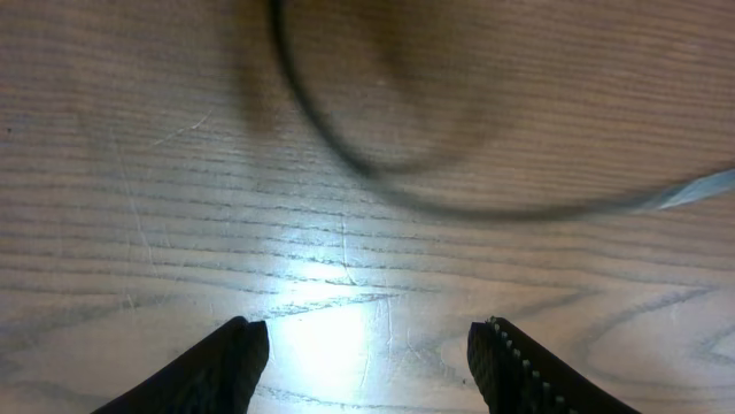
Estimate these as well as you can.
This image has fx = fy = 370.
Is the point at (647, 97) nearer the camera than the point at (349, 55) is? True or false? false
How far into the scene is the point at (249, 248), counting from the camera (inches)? 6
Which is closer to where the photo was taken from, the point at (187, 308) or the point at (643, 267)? point at (187, 308)
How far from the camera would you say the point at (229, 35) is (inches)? 5
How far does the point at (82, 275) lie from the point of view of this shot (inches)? 6
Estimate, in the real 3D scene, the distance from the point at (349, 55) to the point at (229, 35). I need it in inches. 2
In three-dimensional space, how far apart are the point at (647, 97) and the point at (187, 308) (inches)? 9
